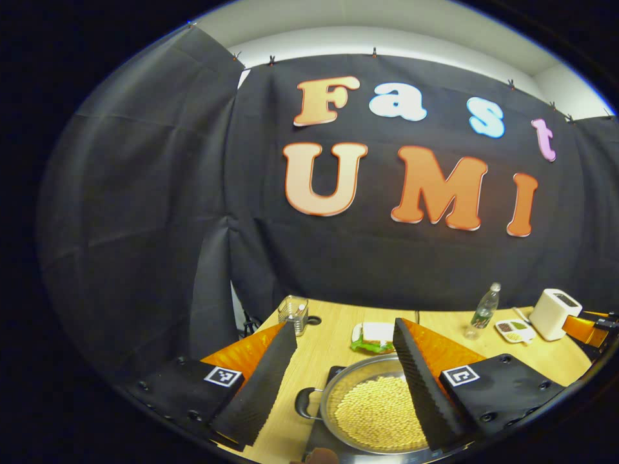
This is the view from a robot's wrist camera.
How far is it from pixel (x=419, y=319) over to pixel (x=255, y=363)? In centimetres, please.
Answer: 74.4 centimetres.
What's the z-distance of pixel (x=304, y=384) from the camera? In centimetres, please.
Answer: 35.2 centimetres.
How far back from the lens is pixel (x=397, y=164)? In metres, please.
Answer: 0.691 metres.
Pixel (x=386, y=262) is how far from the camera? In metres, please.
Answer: 0.765 metres.
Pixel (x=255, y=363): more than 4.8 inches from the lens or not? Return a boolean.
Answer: False
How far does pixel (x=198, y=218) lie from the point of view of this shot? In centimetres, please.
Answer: 70.7 centimetres.
